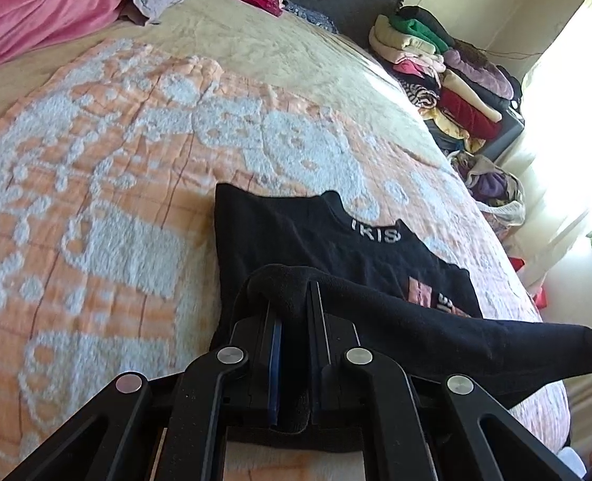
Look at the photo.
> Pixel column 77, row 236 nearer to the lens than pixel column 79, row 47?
yes
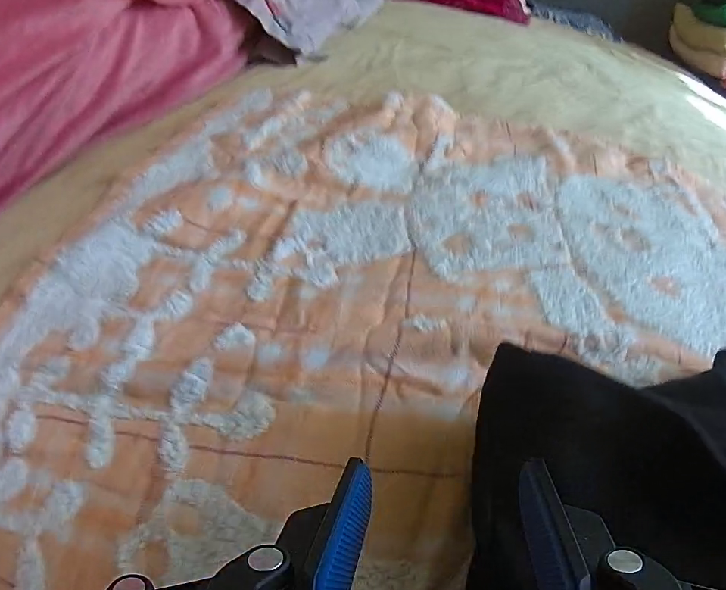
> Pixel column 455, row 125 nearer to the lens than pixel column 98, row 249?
no
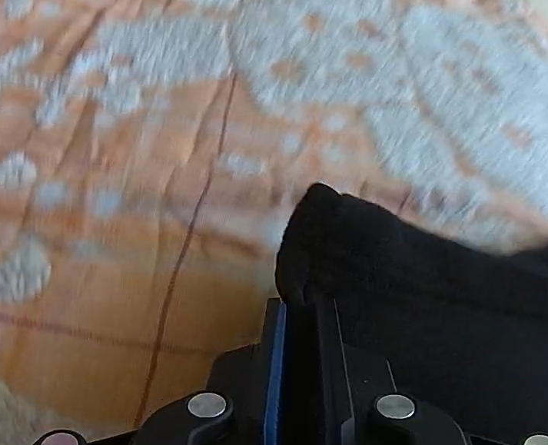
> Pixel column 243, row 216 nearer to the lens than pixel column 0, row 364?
no
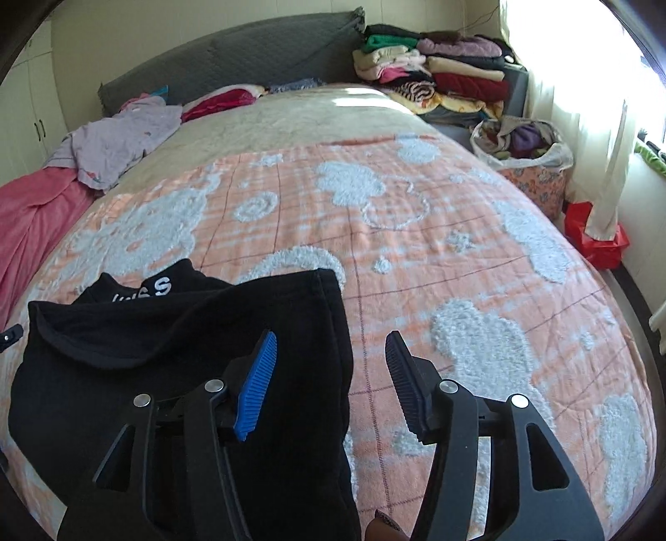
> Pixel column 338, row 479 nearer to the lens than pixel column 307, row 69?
yes
